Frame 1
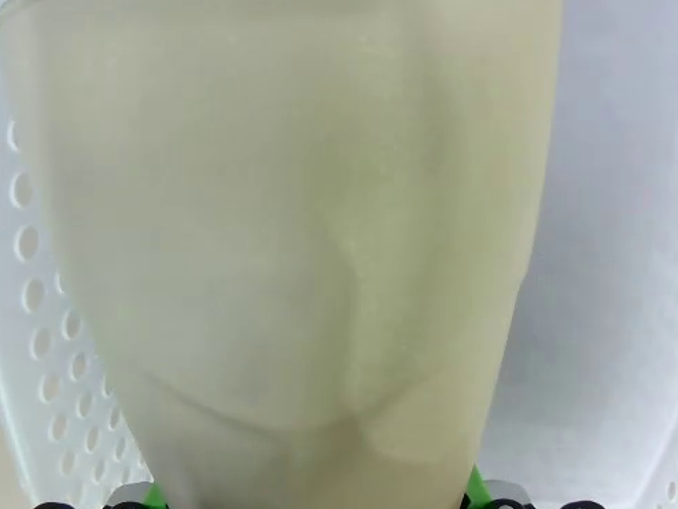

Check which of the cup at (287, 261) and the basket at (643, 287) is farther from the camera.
the basket
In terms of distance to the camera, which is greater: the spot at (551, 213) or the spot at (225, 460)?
the spot at (551, 213)
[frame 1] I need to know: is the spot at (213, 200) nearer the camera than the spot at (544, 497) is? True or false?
true
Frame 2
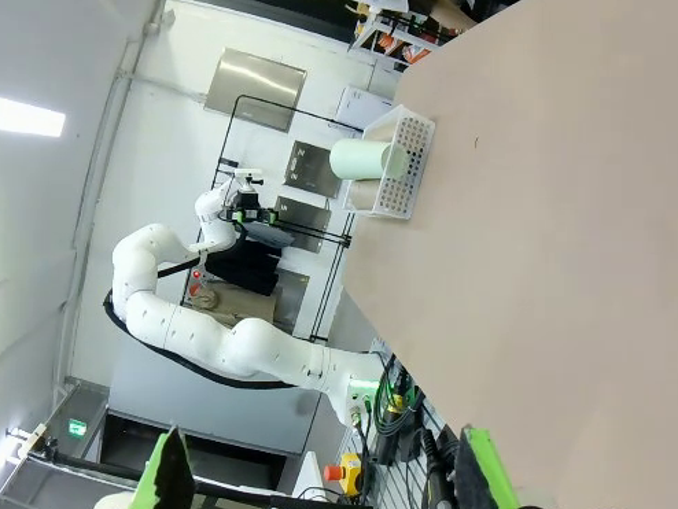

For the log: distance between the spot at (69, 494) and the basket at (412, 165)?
346.4 cm
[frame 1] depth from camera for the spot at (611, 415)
15.2 cm
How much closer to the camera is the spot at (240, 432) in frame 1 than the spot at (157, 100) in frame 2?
395.6 cm
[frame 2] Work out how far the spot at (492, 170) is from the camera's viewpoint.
63.9 cm
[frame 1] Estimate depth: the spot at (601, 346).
14.7 cm
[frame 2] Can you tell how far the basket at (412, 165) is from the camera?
88.4 cm
